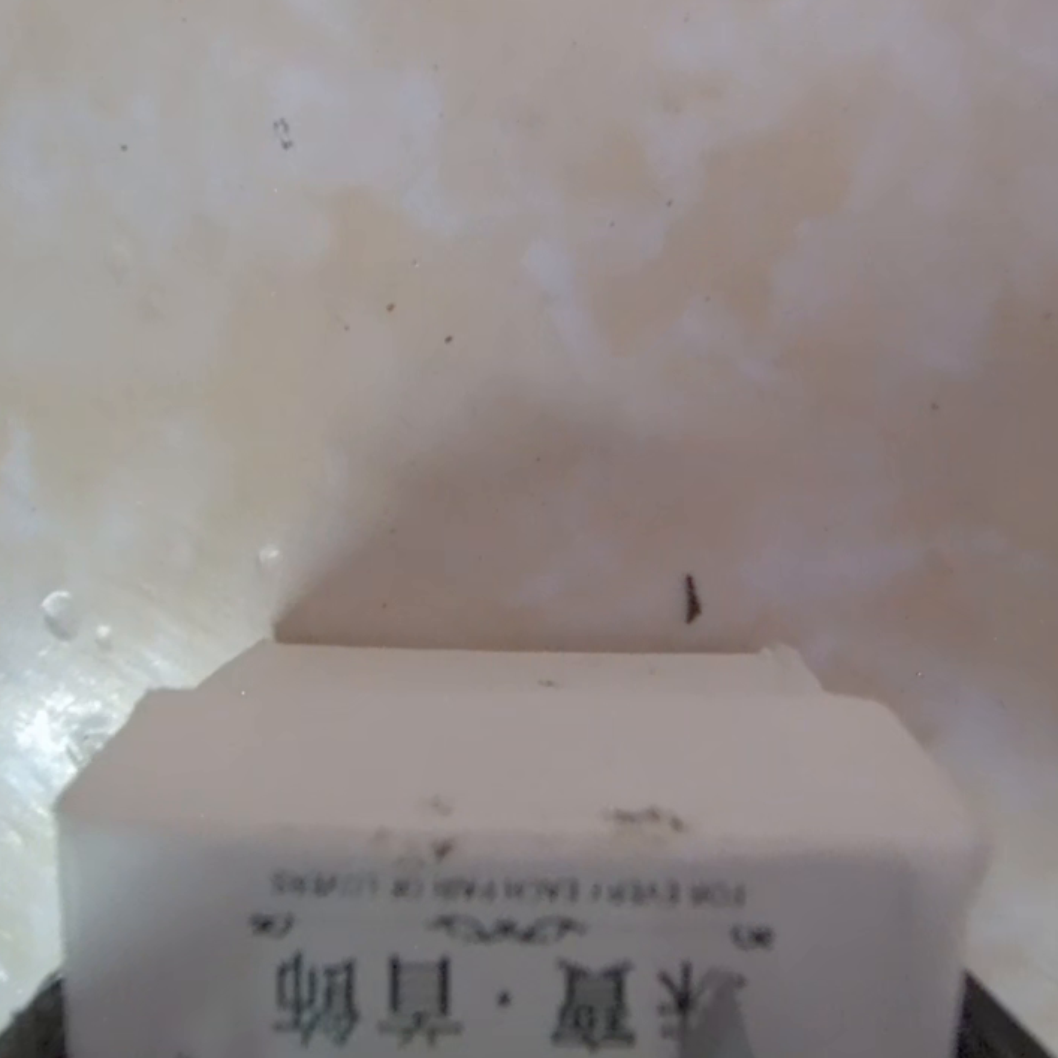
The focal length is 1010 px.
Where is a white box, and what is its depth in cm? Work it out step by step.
Location: (376, 847)
Edge pixels: (65, 993), (957, 1003)
Span in the image = sqrt((957 - 65)**2 + (1003 - 993)**2) = 892 px
Actual span ~ 7.1 cm
Depth = focal length * actual span / span in the image = 1010 * 7.1 / 892 = 8.0 cm
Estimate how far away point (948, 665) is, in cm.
13.0
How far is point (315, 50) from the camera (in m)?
0.127
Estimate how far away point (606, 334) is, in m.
0.129
